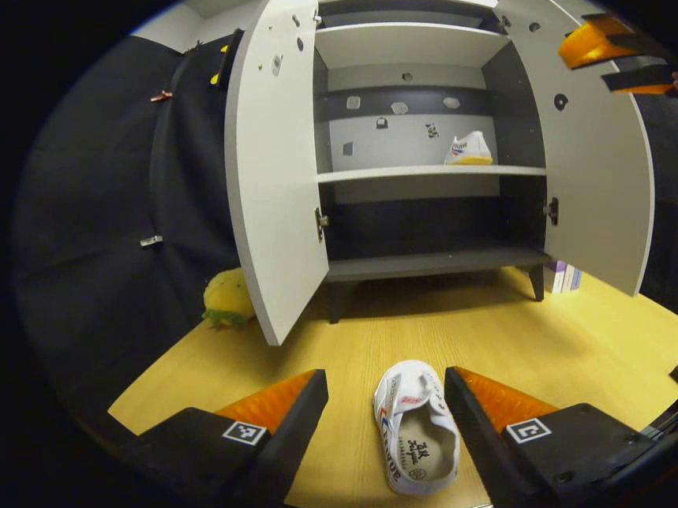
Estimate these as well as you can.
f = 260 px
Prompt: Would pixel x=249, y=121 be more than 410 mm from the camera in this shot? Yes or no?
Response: No

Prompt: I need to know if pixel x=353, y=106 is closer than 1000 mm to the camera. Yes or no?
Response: Yes

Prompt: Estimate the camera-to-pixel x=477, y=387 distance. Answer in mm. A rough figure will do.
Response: Roughly 100 mm

